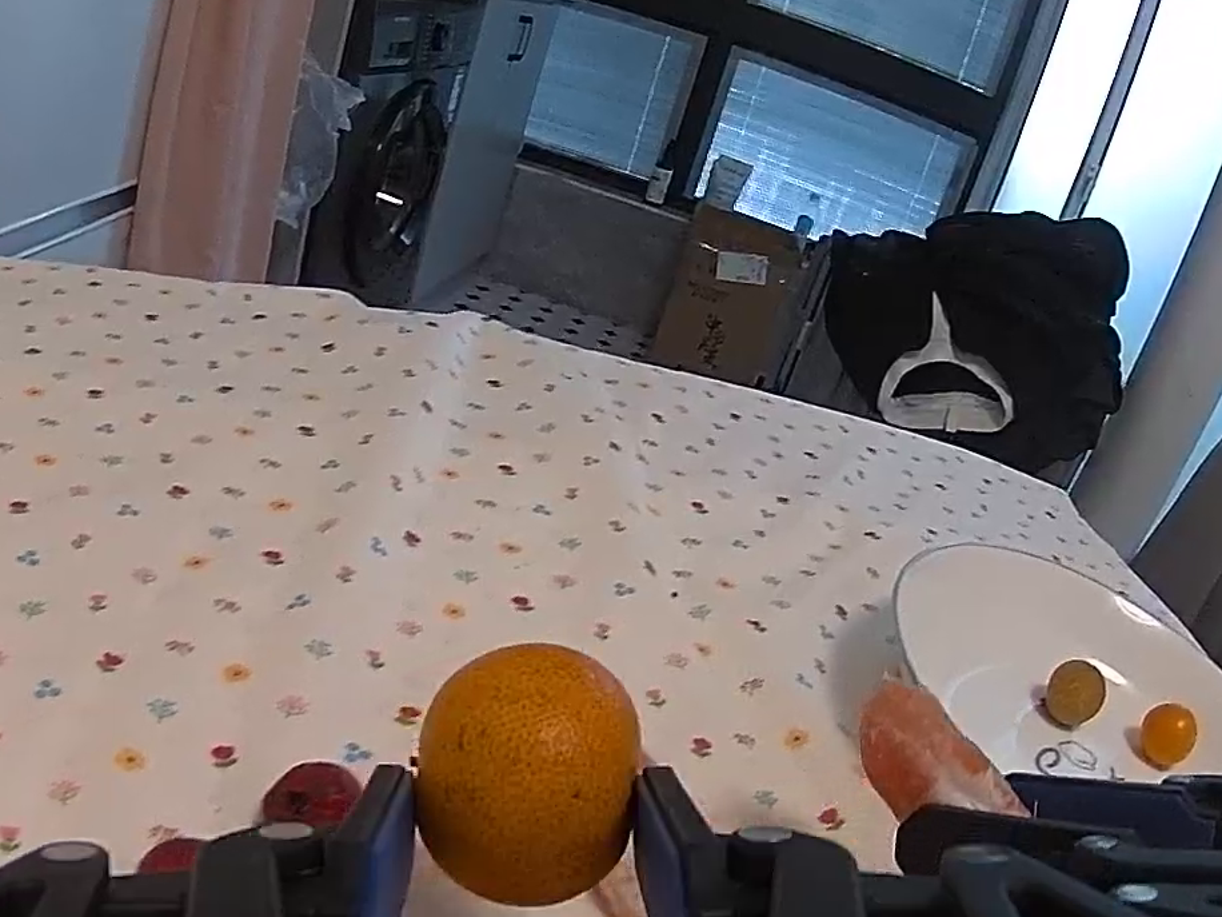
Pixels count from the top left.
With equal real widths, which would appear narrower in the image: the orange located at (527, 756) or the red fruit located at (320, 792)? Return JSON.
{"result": "the red fruit"}
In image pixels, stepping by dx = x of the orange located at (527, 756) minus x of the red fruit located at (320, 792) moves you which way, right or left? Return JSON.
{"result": "right"}
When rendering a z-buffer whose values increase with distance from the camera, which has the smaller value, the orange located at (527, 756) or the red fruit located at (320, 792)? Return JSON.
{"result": "the orange"}
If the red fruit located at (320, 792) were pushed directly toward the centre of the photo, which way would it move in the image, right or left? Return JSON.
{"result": "right"}
